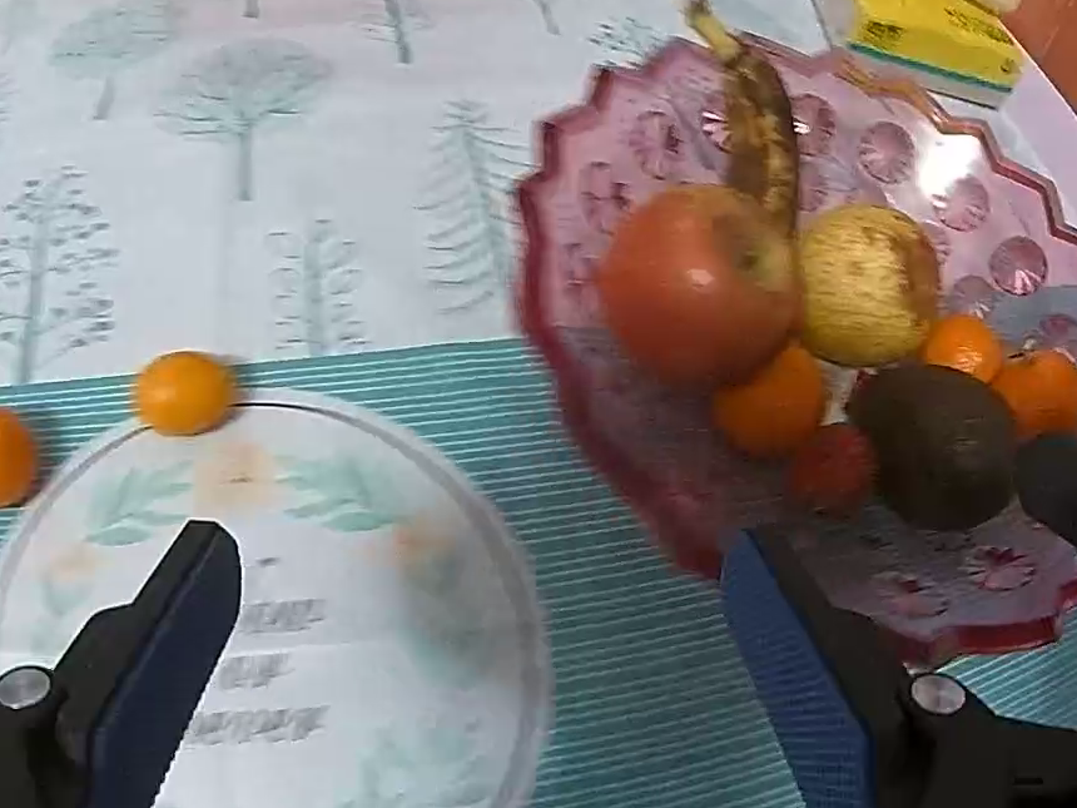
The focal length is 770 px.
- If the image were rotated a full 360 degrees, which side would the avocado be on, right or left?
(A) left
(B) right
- (B) right
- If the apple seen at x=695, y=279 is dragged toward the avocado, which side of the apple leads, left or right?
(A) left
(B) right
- (B) right
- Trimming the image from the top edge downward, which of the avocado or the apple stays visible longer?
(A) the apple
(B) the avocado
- (B) the avocado
